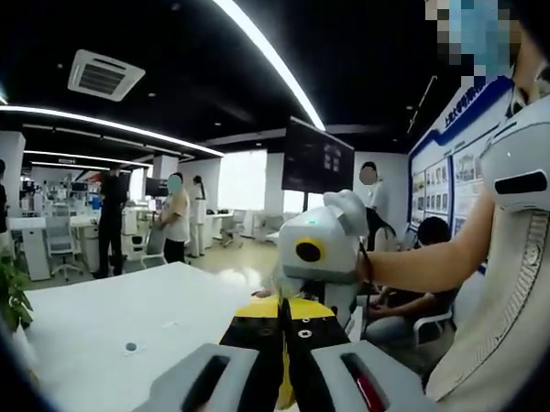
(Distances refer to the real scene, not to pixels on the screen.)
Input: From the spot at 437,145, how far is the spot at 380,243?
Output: 6.3 ft
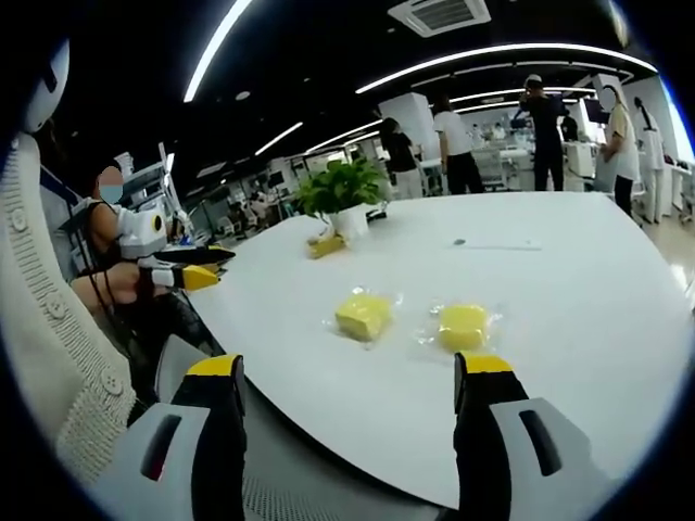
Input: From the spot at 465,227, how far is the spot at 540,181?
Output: 8.1 ft
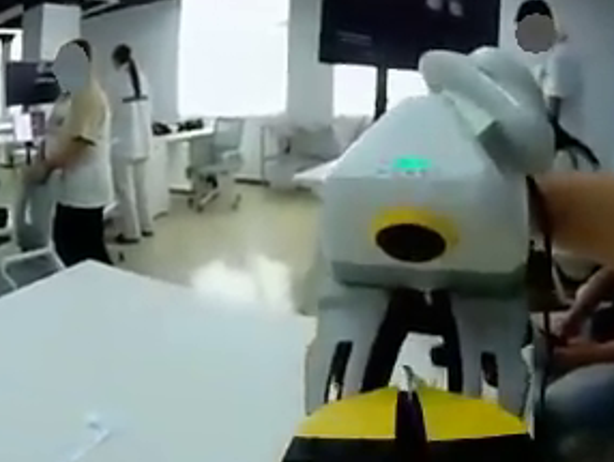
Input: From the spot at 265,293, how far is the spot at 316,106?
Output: 9.4 ft
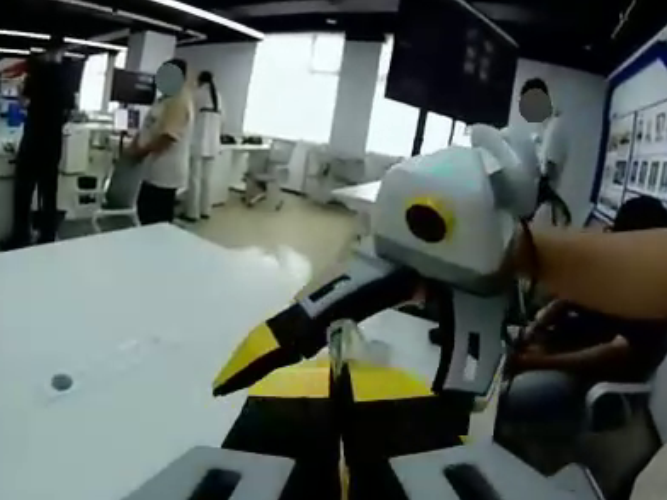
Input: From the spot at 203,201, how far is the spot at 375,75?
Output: 9.9 ft
